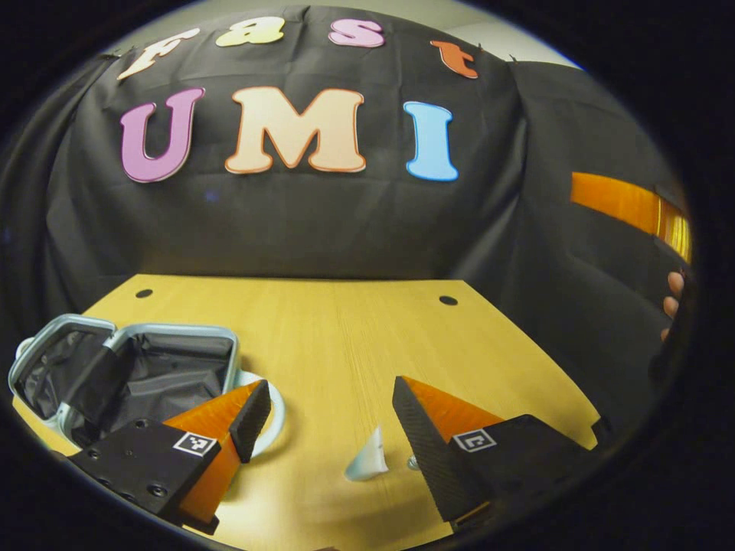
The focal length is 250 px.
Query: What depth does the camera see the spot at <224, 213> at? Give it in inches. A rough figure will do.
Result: 21
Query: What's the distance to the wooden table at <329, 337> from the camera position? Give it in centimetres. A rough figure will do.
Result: 44
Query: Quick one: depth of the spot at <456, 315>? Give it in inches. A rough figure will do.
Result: 22
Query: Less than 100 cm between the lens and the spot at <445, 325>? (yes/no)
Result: Yes.
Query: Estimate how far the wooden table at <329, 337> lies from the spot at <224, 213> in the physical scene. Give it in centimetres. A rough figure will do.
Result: 44
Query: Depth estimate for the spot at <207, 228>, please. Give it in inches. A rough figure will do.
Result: 21
